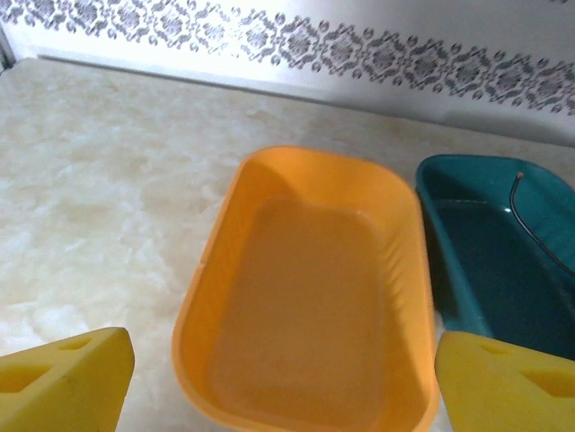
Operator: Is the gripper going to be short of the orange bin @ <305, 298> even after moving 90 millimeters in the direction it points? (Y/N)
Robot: Y.
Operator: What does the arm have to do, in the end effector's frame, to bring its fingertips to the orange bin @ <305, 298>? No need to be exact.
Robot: 19 millimeters right; 124 millimeters down; 177 millimeters forward.
